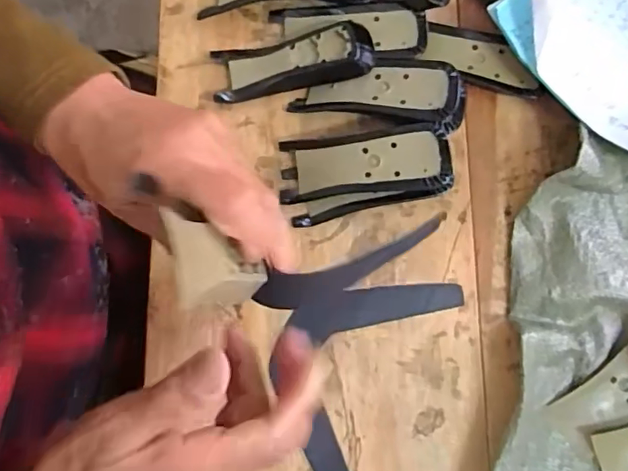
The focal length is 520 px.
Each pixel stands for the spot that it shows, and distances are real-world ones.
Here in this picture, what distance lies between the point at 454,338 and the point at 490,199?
0.105m

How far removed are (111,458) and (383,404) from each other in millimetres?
202

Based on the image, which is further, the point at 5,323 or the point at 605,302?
the point at 605,302

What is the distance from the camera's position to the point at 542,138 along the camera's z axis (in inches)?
15.80

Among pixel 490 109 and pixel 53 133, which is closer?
pixel 53 133

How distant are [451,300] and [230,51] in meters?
0.248

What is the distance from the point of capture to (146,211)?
233mm

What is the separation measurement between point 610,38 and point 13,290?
1.419ft

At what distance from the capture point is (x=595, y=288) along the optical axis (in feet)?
1.229

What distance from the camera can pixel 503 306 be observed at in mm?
392

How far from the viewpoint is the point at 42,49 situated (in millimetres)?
247

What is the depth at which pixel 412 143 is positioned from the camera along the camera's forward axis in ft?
1.198

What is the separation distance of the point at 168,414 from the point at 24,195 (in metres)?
0.134

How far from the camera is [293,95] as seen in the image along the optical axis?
385 millimetres

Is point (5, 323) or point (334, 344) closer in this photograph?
point (5, 323)

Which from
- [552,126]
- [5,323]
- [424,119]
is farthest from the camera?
[552,126]

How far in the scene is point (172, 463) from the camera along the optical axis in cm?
23.1

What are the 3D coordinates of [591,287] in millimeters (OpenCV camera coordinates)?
(191, 33, 375)

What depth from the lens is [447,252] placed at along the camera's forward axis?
0.391 m

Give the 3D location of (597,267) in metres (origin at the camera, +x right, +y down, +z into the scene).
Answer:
(0.197, 0.020, 0.377)

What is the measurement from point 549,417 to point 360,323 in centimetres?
14.4

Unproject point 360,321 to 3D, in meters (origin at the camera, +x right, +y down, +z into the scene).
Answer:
(0.032, 0.058, 0.384)

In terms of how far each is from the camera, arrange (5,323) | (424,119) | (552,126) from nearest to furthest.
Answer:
(5,323), (424,119), (552,126)
